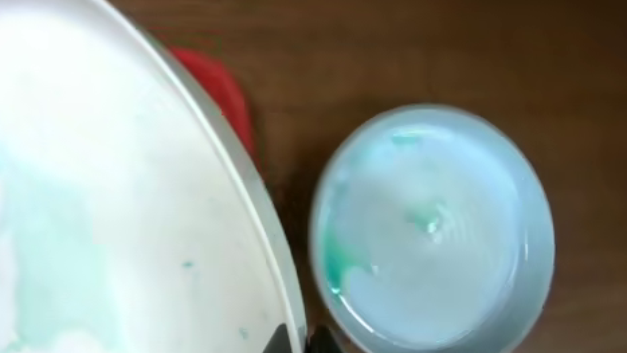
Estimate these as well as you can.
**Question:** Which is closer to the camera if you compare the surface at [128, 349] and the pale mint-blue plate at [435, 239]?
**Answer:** the surface at [128, 349]

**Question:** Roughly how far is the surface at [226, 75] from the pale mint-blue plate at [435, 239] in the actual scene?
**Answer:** 7.5 inches

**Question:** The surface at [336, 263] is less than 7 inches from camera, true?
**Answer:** no

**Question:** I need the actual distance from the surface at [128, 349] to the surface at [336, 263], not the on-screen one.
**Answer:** 7.5 inches

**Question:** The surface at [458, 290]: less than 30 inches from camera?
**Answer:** yes

